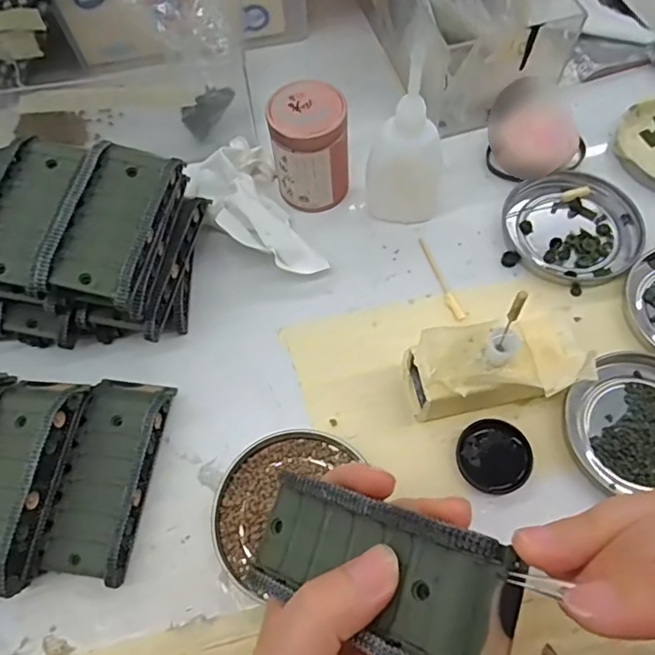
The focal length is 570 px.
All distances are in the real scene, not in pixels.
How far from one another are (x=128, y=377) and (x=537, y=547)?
228 mm

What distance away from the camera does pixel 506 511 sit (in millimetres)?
277

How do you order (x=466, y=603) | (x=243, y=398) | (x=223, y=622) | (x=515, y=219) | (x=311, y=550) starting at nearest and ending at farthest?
(x=466, y=603), (x=311, y=550), (x=223, y=622), (x=243, y=398), (x=515, y=219)

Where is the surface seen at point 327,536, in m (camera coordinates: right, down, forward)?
(0.000, 0.075, 0.202)

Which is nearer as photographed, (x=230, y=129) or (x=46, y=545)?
(x=46, y=545)

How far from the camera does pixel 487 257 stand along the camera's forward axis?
1.107ft

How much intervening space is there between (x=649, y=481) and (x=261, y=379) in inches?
7.89

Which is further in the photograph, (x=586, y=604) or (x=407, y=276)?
(x=407, y=276)

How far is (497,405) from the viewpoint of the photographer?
0.294 metres

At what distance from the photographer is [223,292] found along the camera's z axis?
33.7 centimetres

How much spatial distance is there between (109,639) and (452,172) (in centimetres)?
32.1

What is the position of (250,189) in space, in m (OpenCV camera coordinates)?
(-0.047, -0.083, 0.342)

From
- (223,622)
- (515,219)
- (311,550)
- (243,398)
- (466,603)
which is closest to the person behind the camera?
(466,603)

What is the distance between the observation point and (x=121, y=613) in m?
0.258

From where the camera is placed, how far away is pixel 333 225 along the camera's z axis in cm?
35.0

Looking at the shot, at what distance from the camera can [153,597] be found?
0.260m

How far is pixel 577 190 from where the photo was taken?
1.149 ft

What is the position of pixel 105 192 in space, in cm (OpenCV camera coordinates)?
(-11.4, -6.9, 29.0)

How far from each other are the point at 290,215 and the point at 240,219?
0.123 ft

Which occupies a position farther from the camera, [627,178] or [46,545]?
[627,178]

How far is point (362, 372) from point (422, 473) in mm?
61

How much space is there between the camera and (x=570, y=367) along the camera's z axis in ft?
0.872

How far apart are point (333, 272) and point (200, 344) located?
8.8cm
